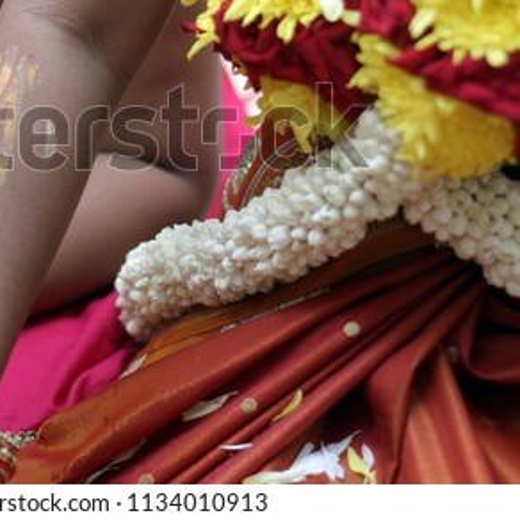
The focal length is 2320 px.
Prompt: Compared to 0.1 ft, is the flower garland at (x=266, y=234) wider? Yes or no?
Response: Yes

